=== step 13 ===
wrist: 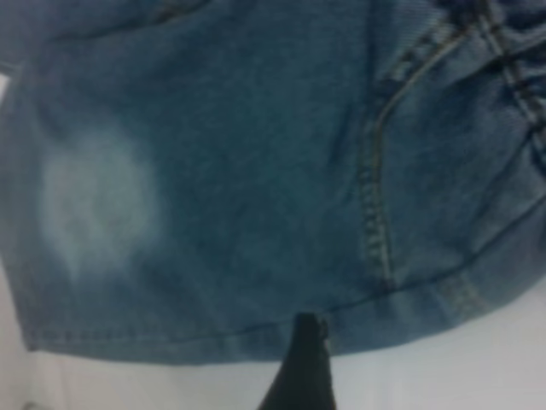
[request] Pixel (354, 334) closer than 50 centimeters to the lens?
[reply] Yes
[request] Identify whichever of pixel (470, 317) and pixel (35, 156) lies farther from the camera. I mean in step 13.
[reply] Pixel (35, 156)
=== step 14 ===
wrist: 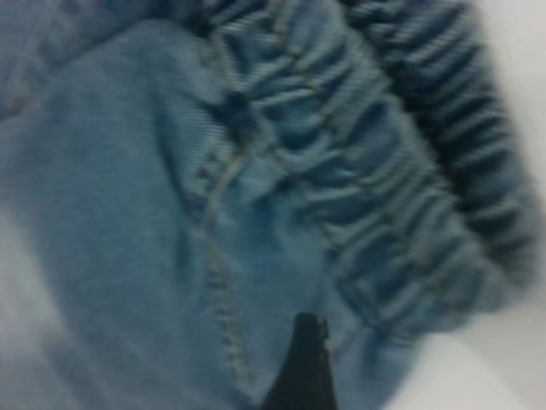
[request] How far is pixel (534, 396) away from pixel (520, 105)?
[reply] 8.7 centimeters
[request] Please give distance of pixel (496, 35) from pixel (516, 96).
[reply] 1.8 centimeters
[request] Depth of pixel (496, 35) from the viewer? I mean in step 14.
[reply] 14.3 centimeters
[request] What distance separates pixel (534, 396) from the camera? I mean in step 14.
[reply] 15.9 centimeters
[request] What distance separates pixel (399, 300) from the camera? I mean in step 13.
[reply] 25.6 centimeters
